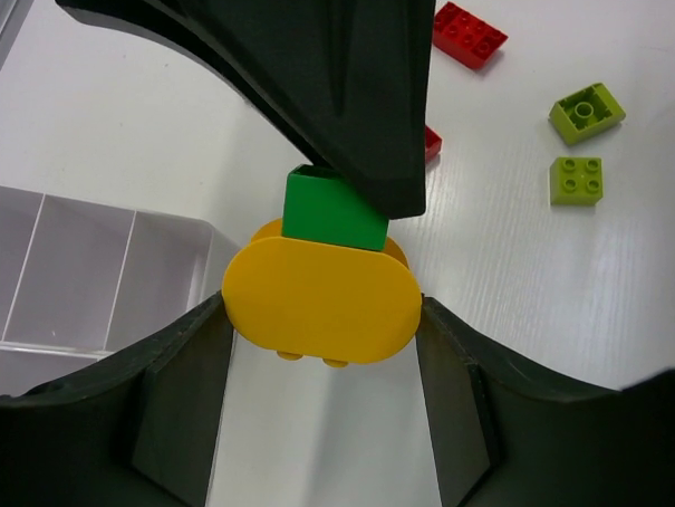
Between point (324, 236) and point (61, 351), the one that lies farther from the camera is point (61, 351).
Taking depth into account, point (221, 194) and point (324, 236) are 275 mm apart.
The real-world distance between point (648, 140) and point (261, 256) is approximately 346 mm.
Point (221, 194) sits 385 mm from the camera.
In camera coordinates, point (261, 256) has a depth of 133 mm.
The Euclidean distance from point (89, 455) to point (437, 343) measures 80 mm.
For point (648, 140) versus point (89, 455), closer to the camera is point (89, 455).
